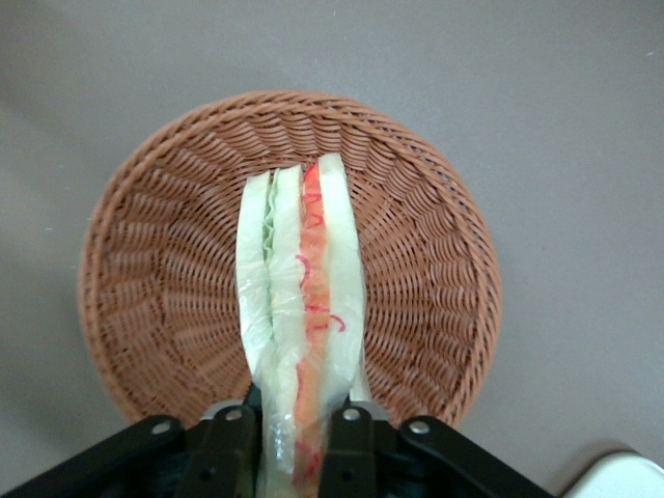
**Question:** If you measured straight from the sandwich near (301, 301) to the reddish-brown wicker basket near (156, 270) with a ruler, what would you get (centimetres)? Number only.
**Answer:** 22.3

**Question:** Can you tell me whether the sandwich near (301, 301) or the surface at (633, 310) is closer to the camera?
**Answer:** sandwich near (301, 301)

**Question:** Where along the depth axis is the surface at (170, 398), counting from the camera (centimetres)? Number only.
**Answer:** 31.5

**Question:** How much larger is the depth of the reddish-brown wicker basket near (156, 270) than that of the surface at (434, 154) (centimetres)? Number only.
**Answer:** 6.4

